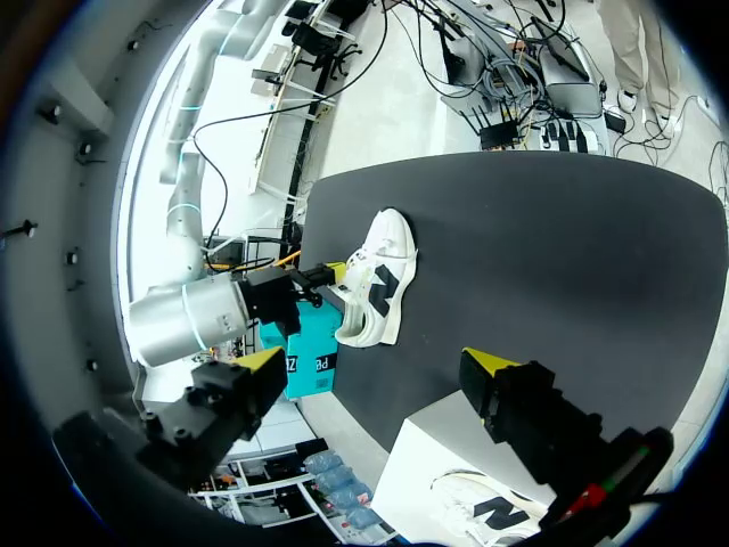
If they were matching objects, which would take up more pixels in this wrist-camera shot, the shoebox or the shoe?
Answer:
the shoebox
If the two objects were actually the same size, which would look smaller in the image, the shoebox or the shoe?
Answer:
the shoe
